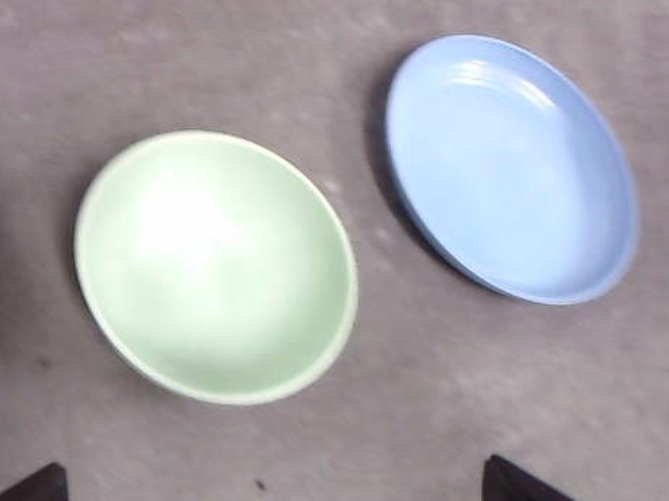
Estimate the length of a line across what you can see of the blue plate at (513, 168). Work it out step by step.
Actual size ≈ 20.7 cm
Opposite edges: (401, 64), (617, 280)
Size in pixels = sqrt((617 - 401)^2 + (280 - 64)^2) = 305 px
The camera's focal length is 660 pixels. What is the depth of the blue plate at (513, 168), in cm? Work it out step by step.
Depth = focal length * actual size / size in pixels = 660 * 20.7 / 305 = 44.8 cm
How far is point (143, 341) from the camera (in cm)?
32.2
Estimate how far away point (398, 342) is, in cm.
40.2
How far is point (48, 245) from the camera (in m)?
0.34
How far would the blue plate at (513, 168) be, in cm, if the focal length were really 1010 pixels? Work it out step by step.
Depth = focal length * actual size / size in pixels = 1010 * 20.7 / 305 = 68.5 cm
